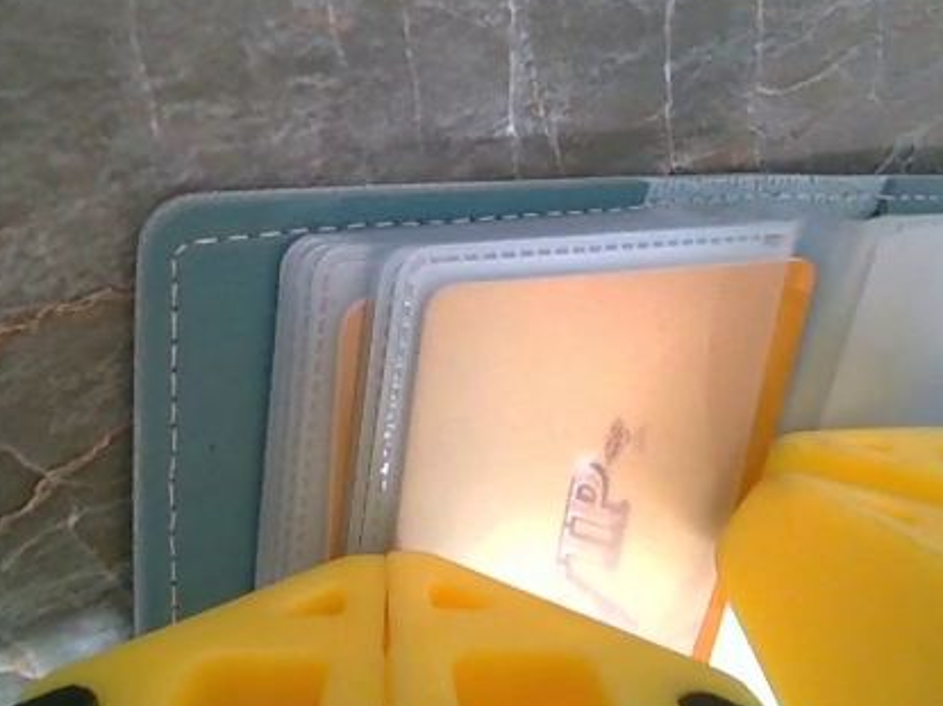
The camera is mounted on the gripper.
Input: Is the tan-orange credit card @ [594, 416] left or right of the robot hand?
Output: right
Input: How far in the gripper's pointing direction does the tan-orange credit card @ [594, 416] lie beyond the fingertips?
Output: ~0.5 in
